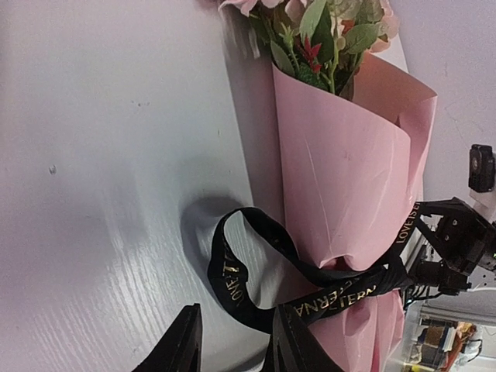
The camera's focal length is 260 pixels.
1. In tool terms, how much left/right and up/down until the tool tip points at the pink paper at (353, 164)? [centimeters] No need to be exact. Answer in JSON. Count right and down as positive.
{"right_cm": 7, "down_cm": -3}
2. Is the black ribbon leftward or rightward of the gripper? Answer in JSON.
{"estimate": "right"}
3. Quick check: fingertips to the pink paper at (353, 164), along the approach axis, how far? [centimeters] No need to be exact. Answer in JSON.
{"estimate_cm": 8}
